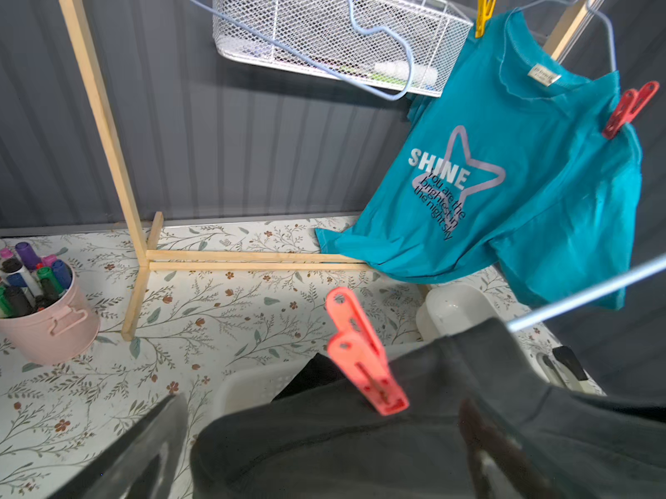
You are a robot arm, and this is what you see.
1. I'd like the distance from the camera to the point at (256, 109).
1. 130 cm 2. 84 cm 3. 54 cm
3
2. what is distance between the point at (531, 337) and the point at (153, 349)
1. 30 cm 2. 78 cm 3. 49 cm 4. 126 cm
2
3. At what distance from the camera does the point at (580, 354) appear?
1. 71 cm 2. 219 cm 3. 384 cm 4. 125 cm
1
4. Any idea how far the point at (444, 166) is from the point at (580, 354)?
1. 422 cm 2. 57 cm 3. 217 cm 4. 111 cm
2
